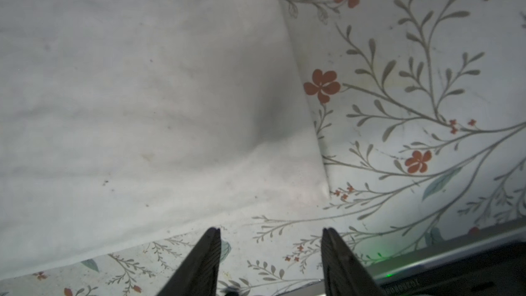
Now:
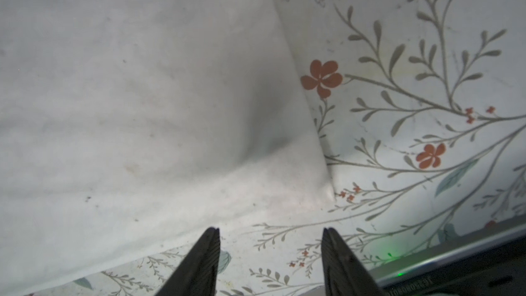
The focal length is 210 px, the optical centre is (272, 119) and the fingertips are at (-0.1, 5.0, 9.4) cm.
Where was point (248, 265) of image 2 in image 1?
[246, 256]
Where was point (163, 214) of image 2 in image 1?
[172, 201]
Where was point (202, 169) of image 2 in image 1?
[211, 161]
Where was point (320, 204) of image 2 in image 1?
[316, 200]
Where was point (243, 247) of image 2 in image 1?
[243, 238]
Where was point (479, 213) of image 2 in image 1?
[463, 218]
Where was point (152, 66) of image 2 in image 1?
[174, 66]
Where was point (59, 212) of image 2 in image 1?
[77, 194]
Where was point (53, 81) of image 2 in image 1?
[87, 74]
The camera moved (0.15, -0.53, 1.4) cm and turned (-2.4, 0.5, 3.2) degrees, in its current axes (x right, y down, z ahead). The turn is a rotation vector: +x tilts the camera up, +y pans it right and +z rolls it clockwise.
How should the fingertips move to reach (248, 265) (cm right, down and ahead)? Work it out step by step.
In image 1: (246, 256)
Lens distortion: small
Corrected for the turn = (246, 256) rotated by (2.4, -0.5, -3.2) degrees = (252, 245)
Disparity in y = 245 − 265 = -20 px
Pixels from centre = 245 − 119 = 126 px
Depth = (focal length × move down − pixels from centre × move ahead) ÷ disparity = (210 × (-0.53) − 126 × 1.4) ÷ (-20) = (-111.3 − 176.4) ÷ (-20) = -287.7 ÷ (-20) = 14.4 cm
Right of the camera ≈ -1.6 cm
Down from the camera ≈ 9.4 cm
From the fingertips = (right, down, depth) − fingertips = (-1.6, 9.4, 14.4) − (-0.1, 5.0, 9.4) = (-1.5, 4.4, 5.0) cm
If I closed now, would that point be between the fingertips? no
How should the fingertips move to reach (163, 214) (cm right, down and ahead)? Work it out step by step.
In image 1: (172, 201)
Lens distortion: small
Corrected for the turn = (172, 201) rotated by (2.4, -0.5, -3.2) degrees = (176, 197)
Disparity in y = 197 − 214 = -17 px
Pixels from centre = 197 − 119 = 78 px
Depth = (focal length × move down − pixels from centre × move ahead) ÷ disparity = (210 × (-0.53) − 78 × 1.4) ÷ (-17) = (-111.3 − 109.2) ÷ (-17) = -220.5 ÷ (-17) = 13.0 cm
Right of the camera ≈ -6.8 cm
Down from the camera ≈ 5.4 cm
From the fingertips = (right, down, depth) − fingertips = (-6.8, 5.4, 13.0) − (-0.1, 5.0, 9.4) = (-6.7, 0.4, 3.6) cm
If I closed now, would that point be between the fingertips? no
